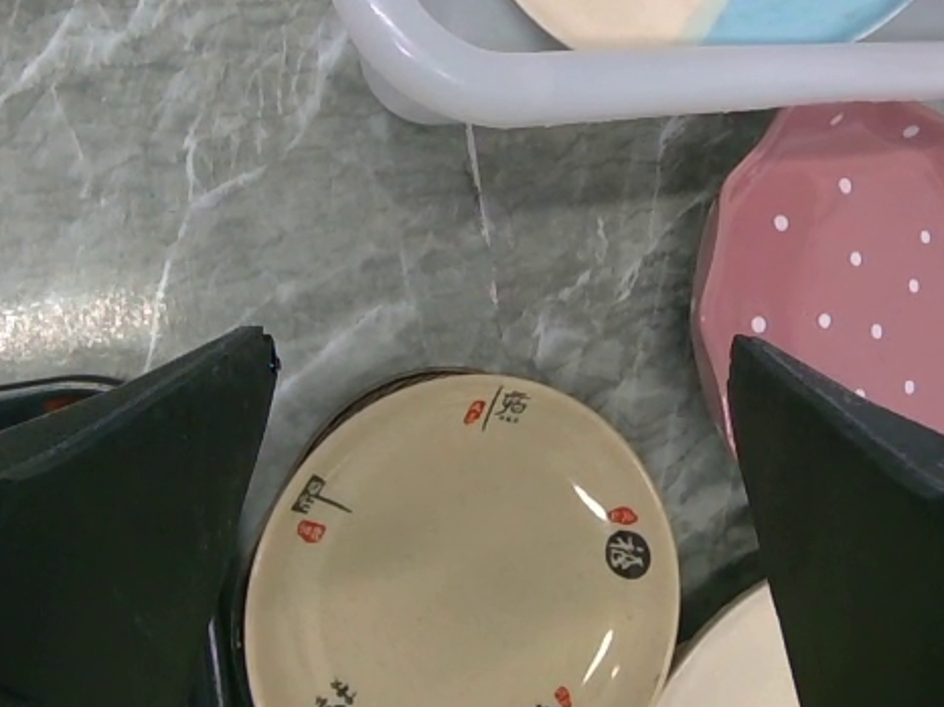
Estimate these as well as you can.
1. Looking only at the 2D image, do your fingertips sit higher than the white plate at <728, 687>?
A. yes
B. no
A
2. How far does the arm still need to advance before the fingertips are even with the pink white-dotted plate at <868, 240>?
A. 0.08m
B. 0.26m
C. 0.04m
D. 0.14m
D
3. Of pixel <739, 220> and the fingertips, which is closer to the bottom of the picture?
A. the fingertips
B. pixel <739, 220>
A
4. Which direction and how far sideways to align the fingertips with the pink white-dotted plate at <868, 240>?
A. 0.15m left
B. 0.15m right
B
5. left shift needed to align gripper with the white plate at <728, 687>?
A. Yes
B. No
B
